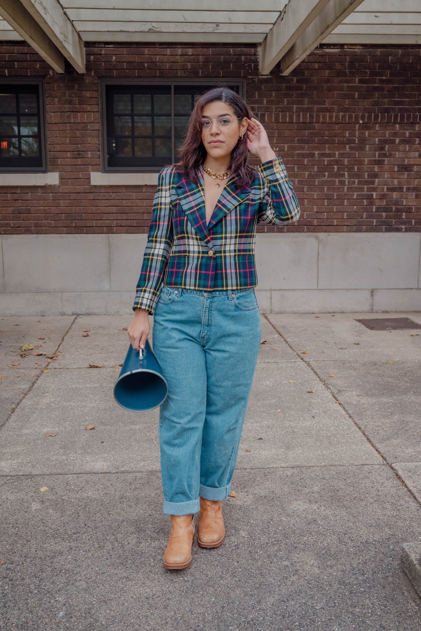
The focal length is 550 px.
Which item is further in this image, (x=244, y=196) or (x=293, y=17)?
(x=293, y=17)

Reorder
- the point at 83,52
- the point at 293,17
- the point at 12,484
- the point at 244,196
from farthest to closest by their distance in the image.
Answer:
1. the point at 83,52
2. the point at 293,17
3. the point at 12,484
4. the point at 244,196

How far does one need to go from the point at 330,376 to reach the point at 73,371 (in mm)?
2378

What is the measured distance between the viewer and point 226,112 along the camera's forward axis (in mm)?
2297

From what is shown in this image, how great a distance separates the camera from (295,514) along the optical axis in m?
2.77

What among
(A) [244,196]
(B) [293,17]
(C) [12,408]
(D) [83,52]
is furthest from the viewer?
(D) [83,52]

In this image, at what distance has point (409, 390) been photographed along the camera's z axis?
15.1 feet

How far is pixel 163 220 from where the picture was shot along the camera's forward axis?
2.36m

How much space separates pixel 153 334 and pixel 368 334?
4841mm

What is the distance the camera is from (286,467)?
3.30 meters

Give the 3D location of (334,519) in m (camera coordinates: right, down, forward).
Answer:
(0.61, 1.00, 2.71)

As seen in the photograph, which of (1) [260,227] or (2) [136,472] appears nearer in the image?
(2) [136,472]

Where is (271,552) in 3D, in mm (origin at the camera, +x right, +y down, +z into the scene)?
(273, 1054, 2461)

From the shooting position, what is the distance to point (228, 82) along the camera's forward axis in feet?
24.4

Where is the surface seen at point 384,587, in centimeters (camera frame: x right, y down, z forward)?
(70, 110, 223)

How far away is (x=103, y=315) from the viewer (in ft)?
24.9

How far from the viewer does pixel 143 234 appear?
24.7 ft

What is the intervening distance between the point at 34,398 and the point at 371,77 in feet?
19.8

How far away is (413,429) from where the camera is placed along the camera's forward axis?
3.82 meters

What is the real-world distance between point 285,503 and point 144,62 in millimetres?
6227

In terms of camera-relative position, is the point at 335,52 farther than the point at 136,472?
Yes

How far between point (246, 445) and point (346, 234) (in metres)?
4.82

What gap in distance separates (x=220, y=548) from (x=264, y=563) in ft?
0.73
